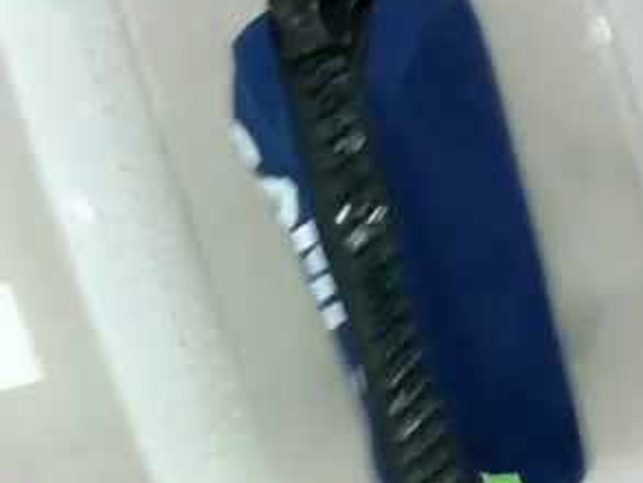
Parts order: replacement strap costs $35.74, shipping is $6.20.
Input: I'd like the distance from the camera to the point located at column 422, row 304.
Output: 23.0 centimeters
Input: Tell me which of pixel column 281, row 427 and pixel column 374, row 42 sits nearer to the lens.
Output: Pixel column 374, row 42
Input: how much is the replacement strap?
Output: The replacement strap costs $35.74.
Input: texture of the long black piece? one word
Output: ridged
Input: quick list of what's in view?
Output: blue item with white markings, black ridged strip, pale surface, bit of green
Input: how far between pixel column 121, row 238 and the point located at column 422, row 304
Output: 11.7 centimeters
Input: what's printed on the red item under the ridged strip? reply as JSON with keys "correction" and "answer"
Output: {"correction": "the item is dark blue, not red", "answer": "white markings, too blurry to read"}
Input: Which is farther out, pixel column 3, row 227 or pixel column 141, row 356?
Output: Pixel column 3, row 227
